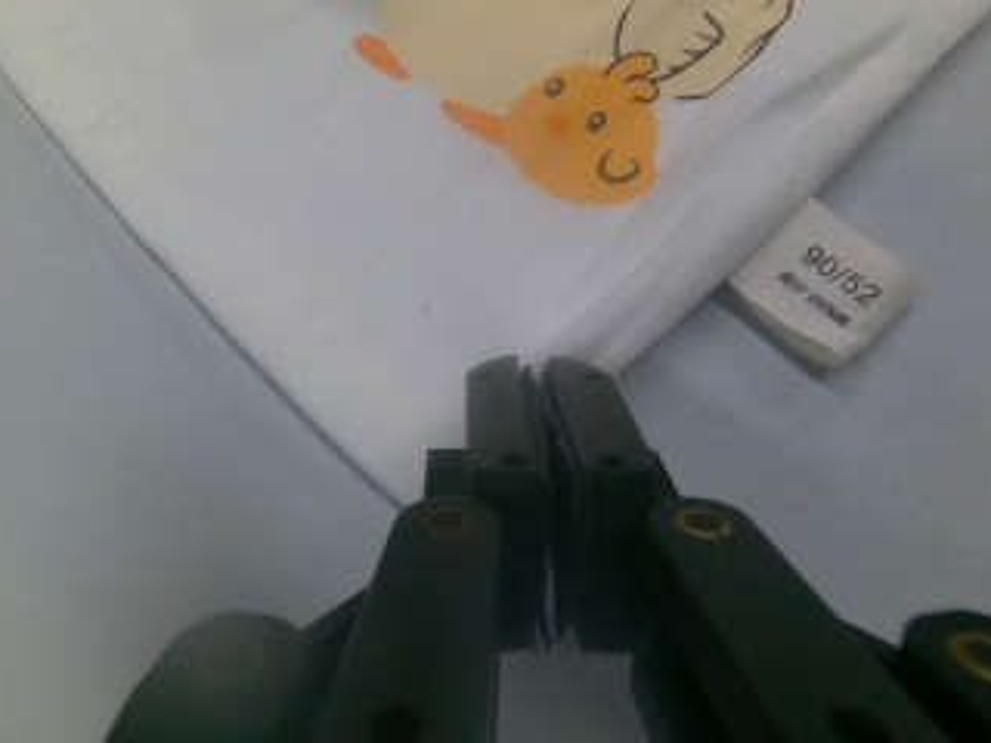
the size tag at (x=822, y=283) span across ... 2.3 cm
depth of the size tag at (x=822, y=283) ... 11.3 cm
